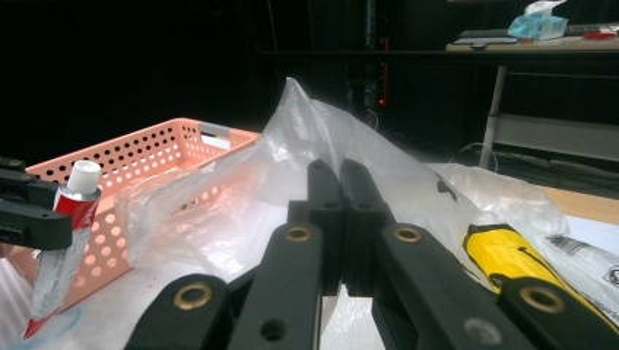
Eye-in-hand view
real distance the spot at <40, 325> to the spot at <589, 134>:
1746 mm
range the spot at <300, 45> to the spot at <298, 216>:
1502 mm
the spot at <135, 45> depth value:
1094 mm
depth at the spot at <397, 53>:
1020 mm
range to the spot at <348, 181>:
96 mm
the spot at <589, 134> depth (from camera):
1298 mm
